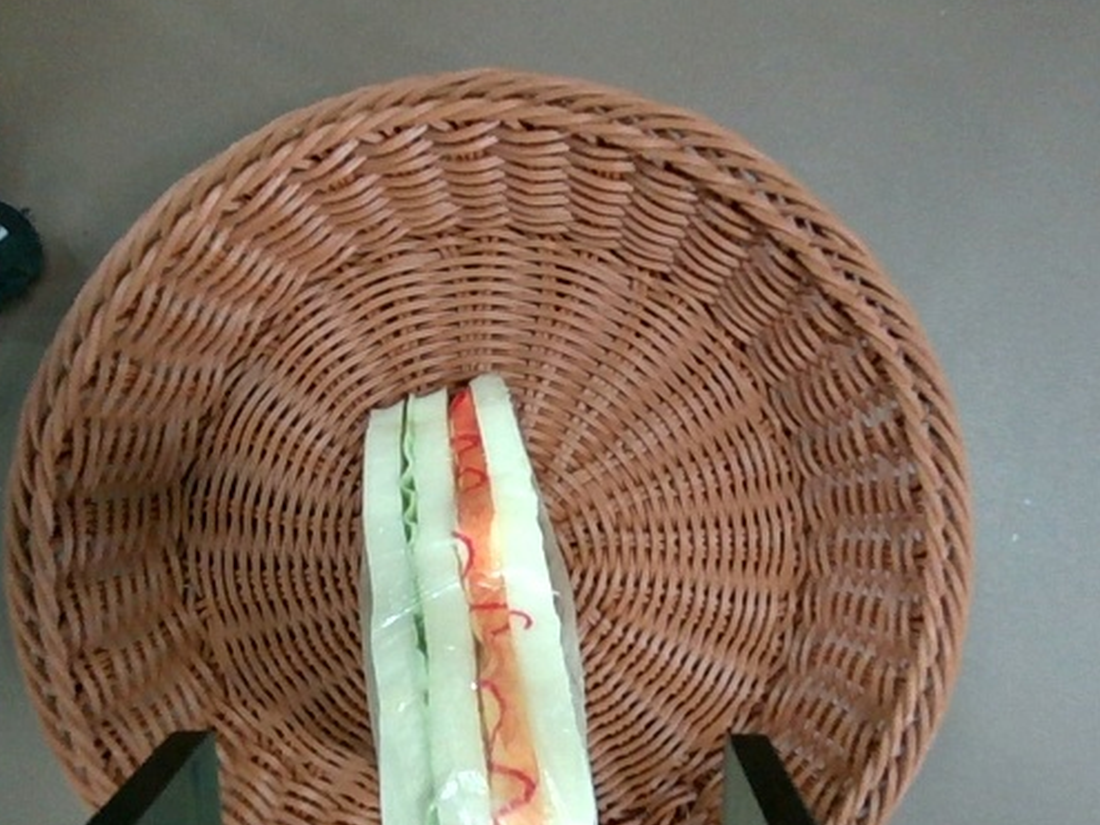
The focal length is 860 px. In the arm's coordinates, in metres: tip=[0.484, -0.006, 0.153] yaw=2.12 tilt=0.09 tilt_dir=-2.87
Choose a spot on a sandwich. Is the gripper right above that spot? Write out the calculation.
Sandwich: pixel (472, 641)
Where the gripper would land: (487, 664)
Error right in the picture ~ -0.005 m
Error up in the picture ~ 0.004 m
Picture right, in the arm's axes = (cos(yaw), sin(yaw)) = (cos(2.12), sin(2.12)) = (-0.522, 0.853)
Picture up, in the arm's axes = (-sin(yaw), cos(yaw)) = (-0.853, -0.522)
Move = error right * picture right + error up * picture up = -0.005 * (-0.522, 0.853) + 0.004 * (-0.853, -0.522) = (-0.001, -0.006) m
New position = tip + move = (0.484, -0.006) + (-0.001, -0.006) = (0.483, -0.012) m
Distance to move = sqrt((-0.001)**2 + (-0.006)**2) = 0.006 m
Lined up (within 0.02 m)? 0.006 < 0.02, so yes
